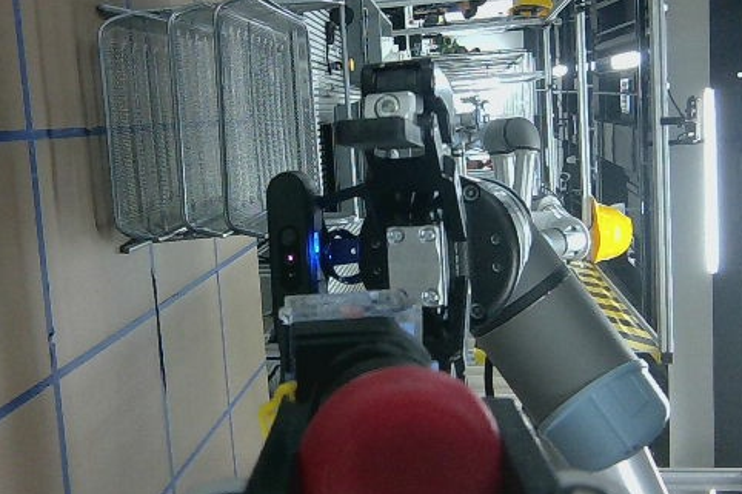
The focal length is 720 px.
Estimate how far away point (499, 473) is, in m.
0.129
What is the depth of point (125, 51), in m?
0.820
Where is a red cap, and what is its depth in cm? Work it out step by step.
Location: (399, 459)
Edges: (300, 458), (501, 458)
Apparent span = 501 - 300 = 201 px
Physical span ≈ 3.6 cm
Distance from the camera = focal length · physical span / apparent span = 720 · 3.6 / 201 = 12.9 cm
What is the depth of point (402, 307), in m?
0.197
